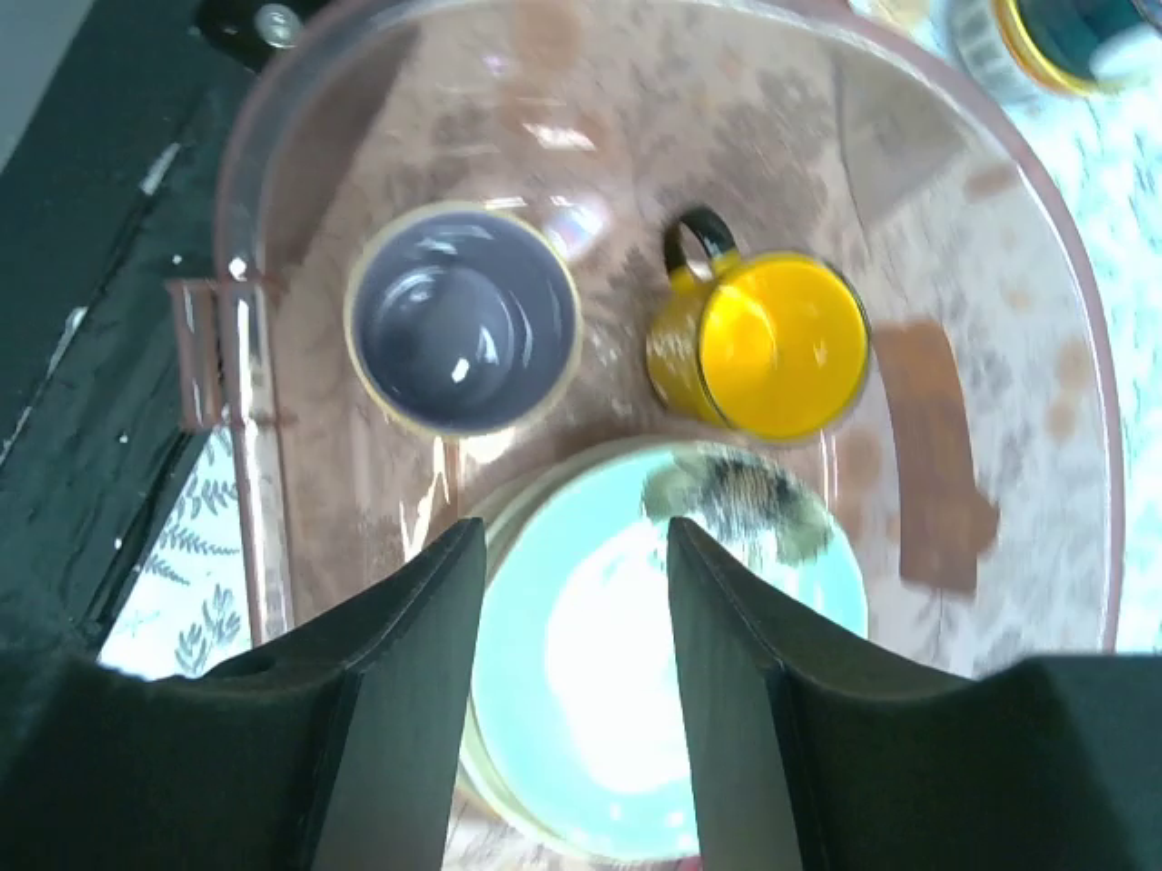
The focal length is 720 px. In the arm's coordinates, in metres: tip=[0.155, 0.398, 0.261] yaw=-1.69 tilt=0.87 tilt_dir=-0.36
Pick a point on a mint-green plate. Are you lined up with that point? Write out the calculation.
Mint-green plate: at (574, 679)
Going straight down, the gripper lands at: (460, 466)
Error right in the picture ≈ 0.046 m
Error up in the picture ≈ -0.095 m
Picture right, in the arm's axes = (cos(yaw), sin(yaw)) = (cos(-1.69), sin(-1.69)) = (-0.119, -0.993)
Picture up, in the arm's axes = (-sin(yaw), cos(yaw)) = (0.993, -0.119)
Move = error right × picture right + error up × picture up = 0.046 × (-0.119, -0.993) + (-0.095) × (0.993, -0.119) = (-0.100, -0.034) m
New position = tip + move = (0.155, 0.398) + (-0.100, -0.034) = (0.055, 0.364) m
Length of the move = √((-0.100)² + (-0.034)²) = 0.106 m
Lined up (within 0.02 m)? 0.106 ≥ 0.02, so no
